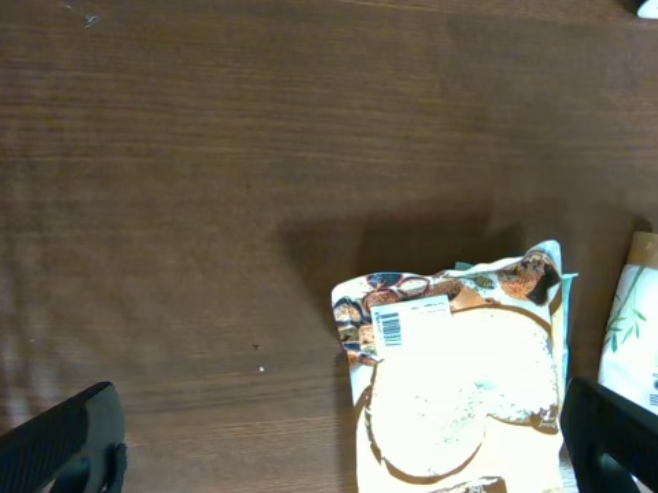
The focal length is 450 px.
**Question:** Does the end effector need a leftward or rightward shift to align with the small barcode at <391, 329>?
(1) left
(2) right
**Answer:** 2

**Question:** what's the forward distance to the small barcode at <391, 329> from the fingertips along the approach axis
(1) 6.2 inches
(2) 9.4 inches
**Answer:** 1

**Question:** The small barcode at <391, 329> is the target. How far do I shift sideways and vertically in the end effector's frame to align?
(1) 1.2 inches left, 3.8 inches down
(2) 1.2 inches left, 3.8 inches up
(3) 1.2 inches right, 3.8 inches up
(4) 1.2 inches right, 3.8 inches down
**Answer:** 4

